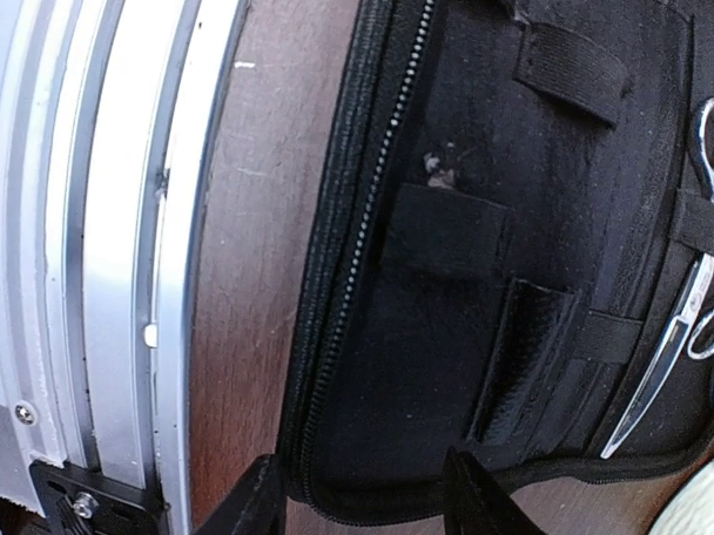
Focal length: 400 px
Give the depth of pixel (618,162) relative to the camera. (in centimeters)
That's 10.7 cm.
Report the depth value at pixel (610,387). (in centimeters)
12.5 cm from the camera.
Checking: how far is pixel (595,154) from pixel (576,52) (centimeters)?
My estimate is 3.3 cm.
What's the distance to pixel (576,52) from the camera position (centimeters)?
Around 9.5 cm.
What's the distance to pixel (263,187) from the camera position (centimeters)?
It's about 11.1 cm away.
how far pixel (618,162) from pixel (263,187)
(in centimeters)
~11.2 cm
